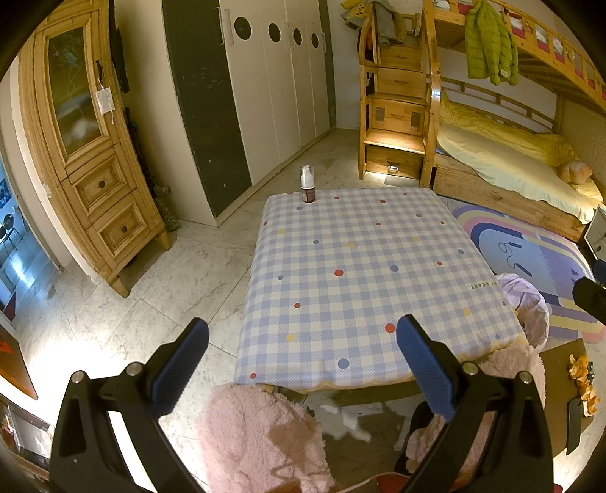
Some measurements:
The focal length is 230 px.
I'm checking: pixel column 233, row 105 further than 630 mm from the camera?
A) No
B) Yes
B
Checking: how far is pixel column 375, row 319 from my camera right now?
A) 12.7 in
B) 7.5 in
A
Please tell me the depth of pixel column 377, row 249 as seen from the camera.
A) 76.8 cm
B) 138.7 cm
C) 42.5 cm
C
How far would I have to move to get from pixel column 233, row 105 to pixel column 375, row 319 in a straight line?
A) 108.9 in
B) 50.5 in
B
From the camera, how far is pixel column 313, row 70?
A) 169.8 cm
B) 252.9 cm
A
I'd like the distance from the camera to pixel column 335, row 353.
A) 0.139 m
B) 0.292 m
B
